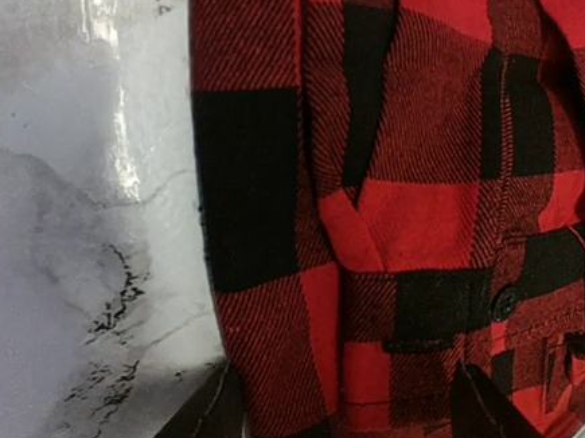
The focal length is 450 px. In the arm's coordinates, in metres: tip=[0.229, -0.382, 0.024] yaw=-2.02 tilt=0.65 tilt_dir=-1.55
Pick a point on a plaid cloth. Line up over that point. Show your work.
Plaid cloth: pixel (436, 7)
Where the gripper would land: (330, 375)
Offset right in the image ≈ 0.028 m
Offset up in the image ≈ 0.085 m
Image right, in the arm's axes = (cos(yaw), sin(yaw)) = (cos(-2.02), sin(-2.02)) = (-0.434, -0.901)
Image up, in the arm's axes = (-sin(yaw), cos(yaw)) = (0.901, -0.434)
Move = offset right × image right + offset up × image up = 0.028 × (-0.434, -0.901) + 0.085 × (0.901, -0.434) = (0.064, -0.062) m
Target = tip + move = (0.229, -0.382) + (0.064, -0.062) = (0.293, -0.444) m
Length of the move = √(0.064² + (-0.062)²) = 0.089 m
Already lined up (within 0.02 m)? 0.089 ≥ 0.02, so no
